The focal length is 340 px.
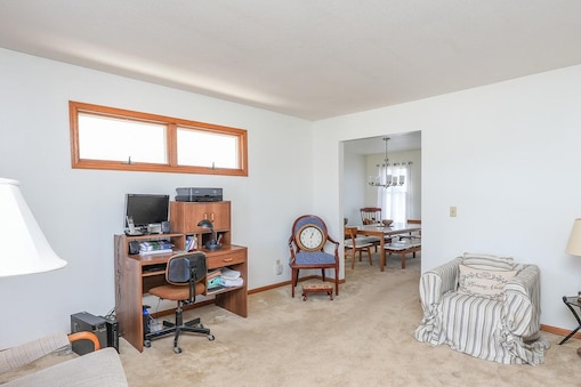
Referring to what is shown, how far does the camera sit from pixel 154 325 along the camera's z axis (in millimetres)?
3315

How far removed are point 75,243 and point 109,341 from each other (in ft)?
3.21

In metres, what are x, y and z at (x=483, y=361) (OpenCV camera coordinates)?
(1.56, 1.36, 2.61)

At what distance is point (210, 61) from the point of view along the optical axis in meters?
3.09

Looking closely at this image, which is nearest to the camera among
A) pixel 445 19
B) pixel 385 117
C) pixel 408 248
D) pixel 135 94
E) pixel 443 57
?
pixel 445 19

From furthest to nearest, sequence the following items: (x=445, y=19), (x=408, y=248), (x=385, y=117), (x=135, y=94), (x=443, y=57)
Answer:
(x=408, y=248)
(x=385, y=117)
(x=135, y=94)
(x=443, y=57)
(x=445, y=19)

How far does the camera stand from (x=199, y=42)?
2.73 m

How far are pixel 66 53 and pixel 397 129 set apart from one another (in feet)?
11.6

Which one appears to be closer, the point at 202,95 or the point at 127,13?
the point at 127,13

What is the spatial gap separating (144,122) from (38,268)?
328 centimetres

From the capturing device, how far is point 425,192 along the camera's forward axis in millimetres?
4104

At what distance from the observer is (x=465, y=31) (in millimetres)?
2444

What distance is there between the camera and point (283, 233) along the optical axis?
504 cm

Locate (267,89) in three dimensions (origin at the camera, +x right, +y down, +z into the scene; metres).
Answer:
(-0.24, -1.15, 3.88)

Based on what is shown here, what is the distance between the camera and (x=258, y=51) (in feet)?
9.39

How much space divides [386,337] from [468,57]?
8.55 ft

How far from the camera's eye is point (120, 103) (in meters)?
3.57

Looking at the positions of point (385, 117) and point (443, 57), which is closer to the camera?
point (443, 57)

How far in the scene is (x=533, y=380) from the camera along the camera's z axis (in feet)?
7.49

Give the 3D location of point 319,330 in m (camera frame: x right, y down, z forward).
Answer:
(0.29, 1.37, 3.34)

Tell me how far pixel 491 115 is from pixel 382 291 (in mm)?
2588

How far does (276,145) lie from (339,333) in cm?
278

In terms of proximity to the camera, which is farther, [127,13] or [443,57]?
[443,57]
